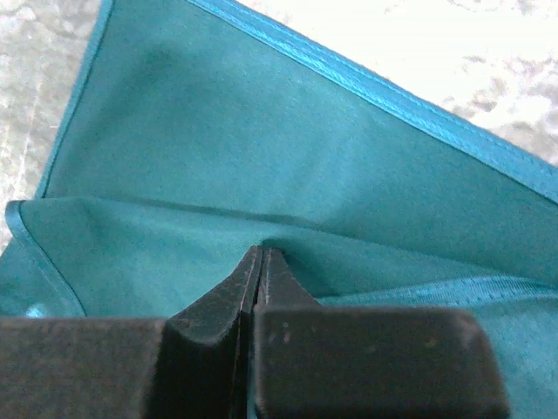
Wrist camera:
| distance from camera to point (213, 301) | 9 centimetres |
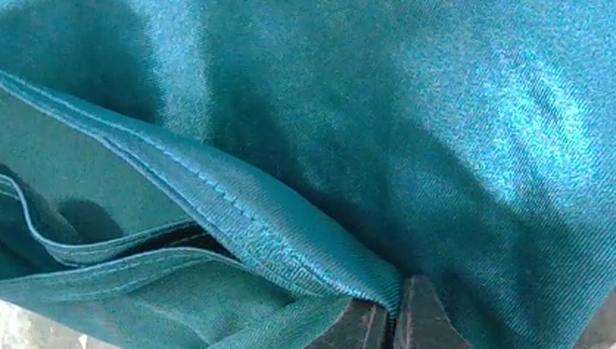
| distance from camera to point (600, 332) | 13 centimetres |
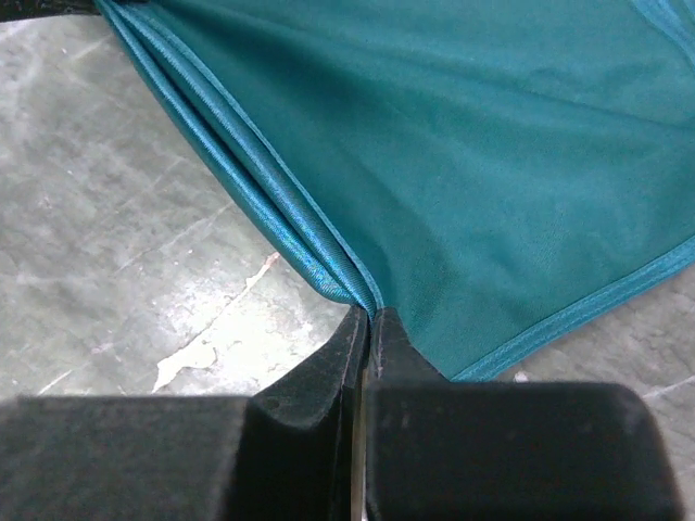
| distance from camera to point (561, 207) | 19 centimetres |
